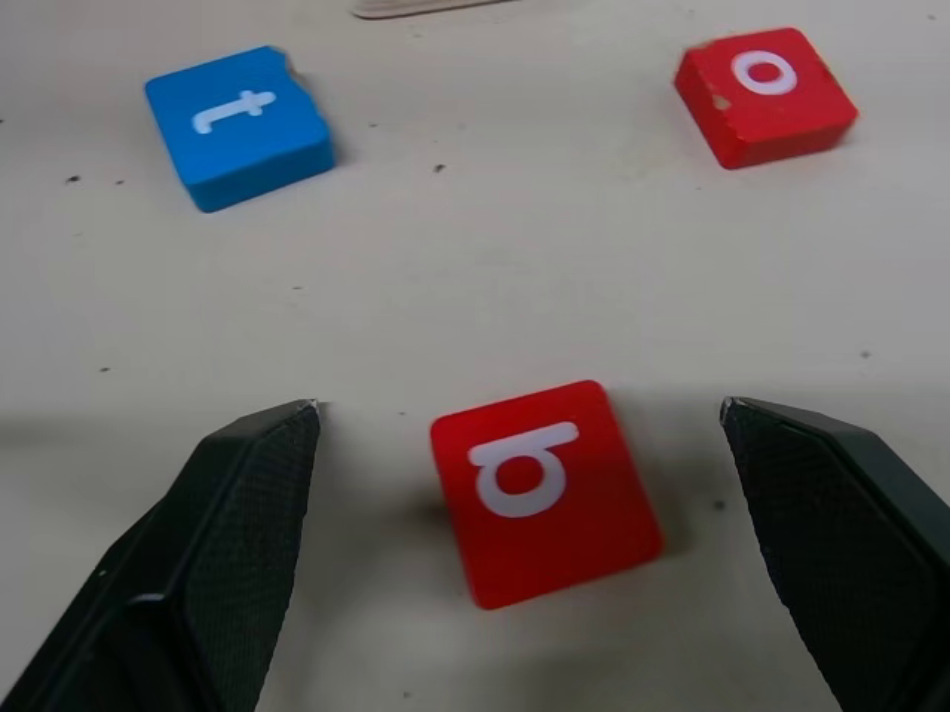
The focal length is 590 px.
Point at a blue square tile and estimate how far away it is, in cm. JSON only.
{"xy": [245, 134], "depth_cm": 12.0}
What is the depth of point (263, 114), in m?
0.122
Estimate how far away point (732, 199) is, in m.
0.128
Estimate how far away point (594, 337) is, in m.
0.113
